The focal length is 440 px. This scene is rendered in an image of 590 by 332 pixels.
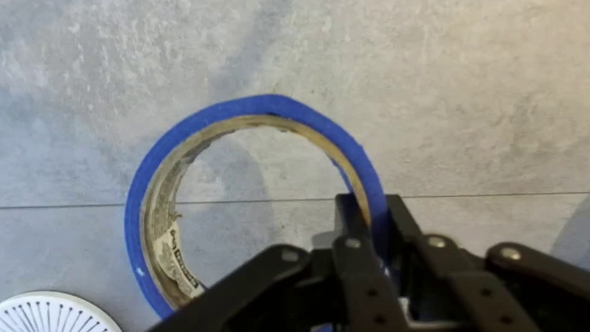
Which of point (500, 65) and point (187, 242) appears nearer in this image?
point (500, 65)

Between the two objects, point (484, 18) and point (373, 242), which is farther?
point (484, 18)

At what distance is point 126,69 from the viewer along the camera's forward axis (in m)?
0.253

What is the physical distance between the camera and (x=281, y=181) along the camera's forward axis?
10.73 inches

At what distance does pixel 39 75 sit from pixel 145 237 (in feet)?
0.484

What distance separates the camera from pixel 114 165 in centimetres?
26.7

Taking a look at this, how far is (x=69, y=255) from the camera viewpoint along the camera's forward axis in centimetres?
28.1

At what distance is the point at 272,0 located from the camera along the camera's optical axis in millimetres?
245

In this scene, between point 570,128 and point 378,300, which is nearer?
point 378,300

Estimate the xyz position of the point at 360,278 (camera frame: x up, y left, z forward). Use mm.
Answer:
(-26, -15, 103)

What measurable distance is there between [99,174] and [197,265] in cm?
8.3

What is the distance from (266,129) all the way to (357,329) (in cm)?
18.9

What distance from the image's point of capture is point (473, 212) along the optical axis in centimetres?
28.2

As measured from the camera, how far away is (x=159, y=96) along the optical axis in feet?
0.843

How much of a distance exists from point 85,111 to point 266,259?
0.621 feet

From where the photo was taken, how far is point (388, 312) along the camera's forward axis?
0.300ft

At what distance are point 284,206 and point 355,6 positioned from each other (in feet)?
0.404

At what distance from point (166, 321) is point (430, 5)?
22.1cm

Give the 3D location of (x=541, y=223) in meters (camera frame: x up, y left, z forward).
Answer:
(-0.037, -0.157, 0.285)

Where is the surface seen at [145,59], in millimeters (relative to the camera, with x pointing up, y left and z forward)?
(60, 85, 251)

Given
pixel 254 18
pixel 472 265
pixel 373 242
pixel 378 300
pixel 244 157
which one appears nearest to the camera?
pixel 378 300

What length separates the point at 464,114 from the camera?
265 mm

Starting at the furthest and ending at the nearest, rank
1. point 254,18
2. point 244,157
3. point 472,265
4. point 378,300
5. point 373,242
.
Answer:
point 244,157 → point 254,18 → point 373,242 → point 472,265 → point 378,300
